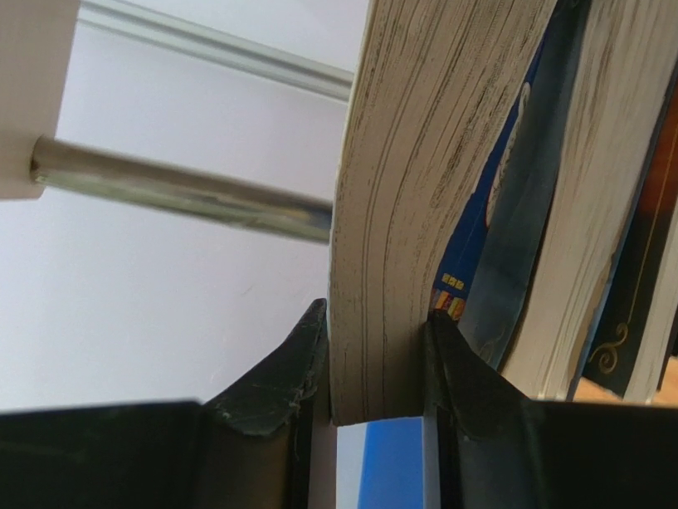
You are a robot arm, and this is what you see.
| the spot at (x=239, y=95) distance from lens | 26in. |
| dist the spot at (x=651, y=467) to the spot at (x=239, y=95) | 26in. |
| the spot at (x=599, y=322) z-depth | 7in. |
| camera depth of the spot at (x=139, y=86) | 25in. |
